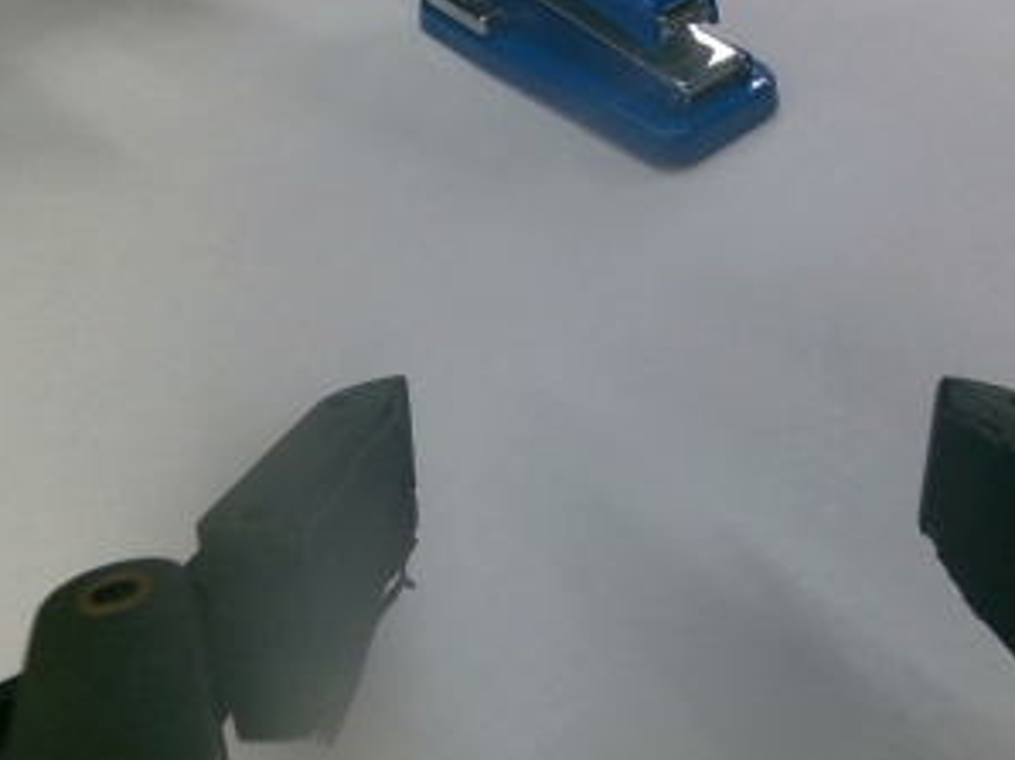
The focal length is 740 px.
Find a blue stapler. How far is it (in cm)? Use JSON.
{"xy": [584, 32], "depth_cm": 21.9}
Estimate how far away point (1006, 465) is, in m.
0.079
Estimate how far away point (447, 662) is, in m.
0.131
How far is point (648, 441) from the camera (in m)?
0.156
